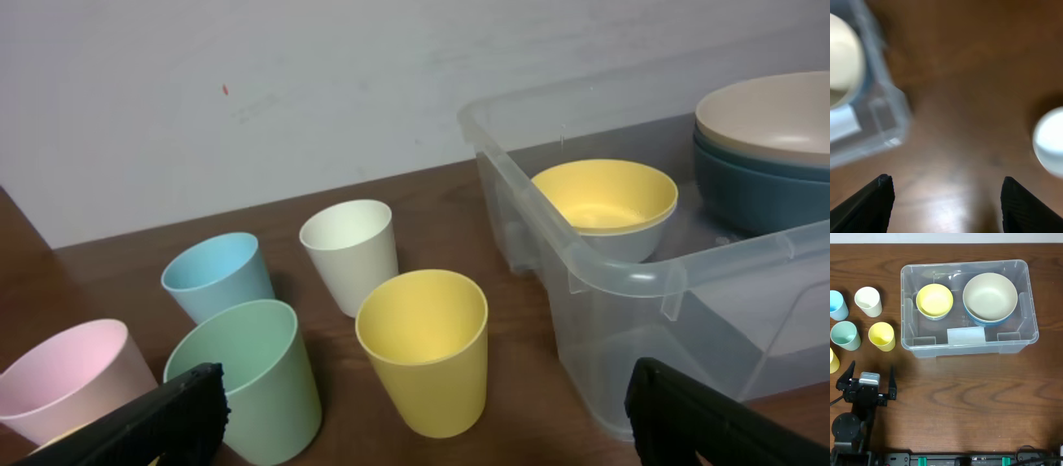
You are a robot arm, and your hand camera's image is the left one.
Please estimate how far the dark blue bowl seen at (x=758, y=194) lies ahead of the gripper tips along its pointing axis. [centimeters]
22.0 centimeters
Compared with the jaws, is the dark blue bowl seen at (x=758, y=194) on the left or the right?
right
